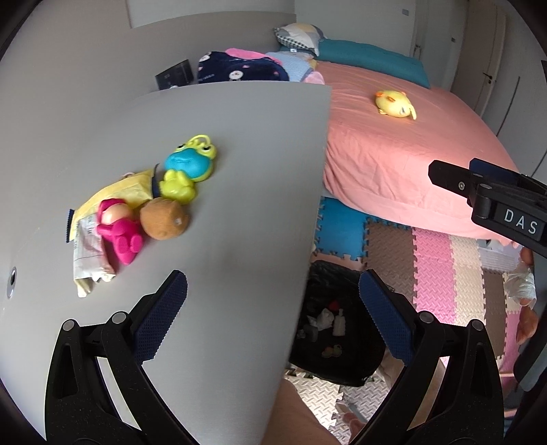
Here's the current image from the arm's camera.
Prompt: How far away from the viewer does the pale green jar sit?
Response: I'd need a view that shows the pale green jar, and this one doesn't.

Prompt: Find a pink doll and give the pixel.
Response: 118,228

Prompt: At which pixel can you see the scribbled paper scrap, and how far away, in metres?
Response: I don't see any scribbled paper scrap in this image.

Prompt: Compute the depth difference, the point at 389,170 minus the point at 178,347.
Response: About 0.655m.

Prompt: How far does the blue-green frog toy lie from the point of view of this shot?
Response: About 0.189m.

